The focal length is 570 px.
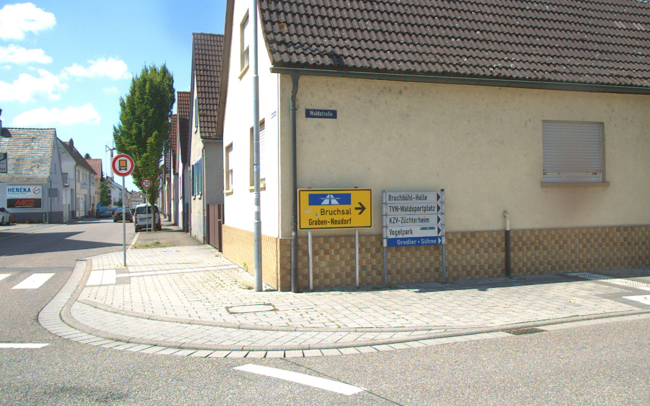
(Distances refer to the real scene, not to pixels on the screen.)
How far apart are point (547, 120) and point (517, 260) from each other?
9.13ft

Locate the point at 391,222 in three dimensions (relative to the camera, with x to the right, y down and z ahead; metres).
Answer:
(1.23, 0.34, 10.63)

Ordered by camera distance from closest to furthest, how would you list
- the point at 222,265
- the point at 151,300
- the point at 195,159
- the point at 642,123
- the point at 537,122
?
the point at 151,300 → the point at 537,122 → the point at 642,123 → the point at 222,265 → the point at 195,159

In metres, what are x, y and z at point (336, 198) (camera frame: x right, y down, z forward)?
(0.20, -0.08, 10.16)

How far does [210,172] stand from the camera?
23.3m

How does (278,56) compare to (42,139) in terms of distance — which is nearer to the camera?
(278,56)

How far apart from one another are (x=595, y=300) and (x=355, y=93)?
17.3 feet

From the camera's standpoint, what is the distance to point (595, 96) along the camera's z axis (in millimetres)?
12295

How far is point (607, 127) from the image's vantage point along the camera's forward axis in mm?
12396

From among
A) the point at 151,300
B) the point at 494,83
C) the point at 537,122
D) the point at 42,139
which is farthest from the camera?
the point at 42,139

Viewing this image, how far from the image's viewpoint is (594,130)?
12393 mm

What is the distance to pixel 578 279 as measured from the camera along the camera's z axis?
11094 millimetres

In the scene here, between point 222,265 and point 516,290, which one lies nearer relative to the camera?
point 516,290

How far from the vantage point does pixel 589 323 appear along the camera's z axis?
7.64 metres

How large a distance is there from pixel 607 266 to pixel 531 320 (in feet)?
18.4

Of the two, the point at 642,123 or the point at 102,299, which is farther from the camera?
the point at 642,123

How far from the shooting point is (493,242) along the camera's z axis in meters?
11.4

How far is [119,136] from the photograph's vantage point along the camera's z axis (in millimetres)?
35884

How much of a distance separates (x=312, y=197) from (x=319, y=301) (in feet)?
5.75

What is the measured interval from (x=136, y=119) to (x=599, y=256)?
2976 centimetres

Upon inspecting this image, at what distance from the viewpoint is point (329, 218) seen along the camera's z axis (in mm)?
10121

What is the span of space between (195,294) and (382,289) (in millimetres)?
3326

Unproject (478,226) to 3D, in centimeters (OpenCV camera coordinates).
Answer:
(307, 45, 1135)
